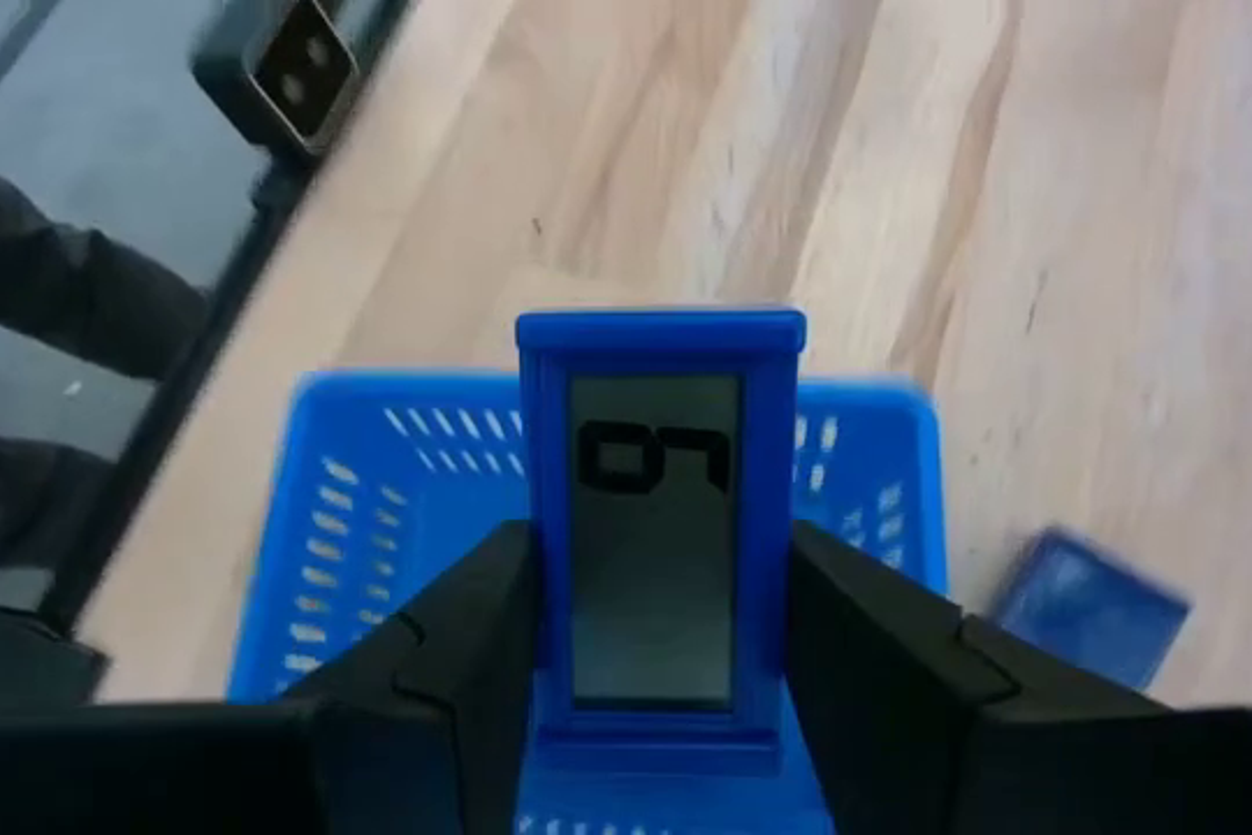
**What's your best estimate of how long the grey display near 654,425 is (centimetres)?**
Approximately 4 cm.

**Planning a pinch grasp on the grey display near 654,425: how wide is it (centimetres)?**
That'd be about 2 cm.

**Camera distance of the small blue block near 1093,613 (centimetres)?**
It's 18 cm away.

**How far does the camera sit from the grey display near 654,425 (centimetres)?**
That's 9 cm.

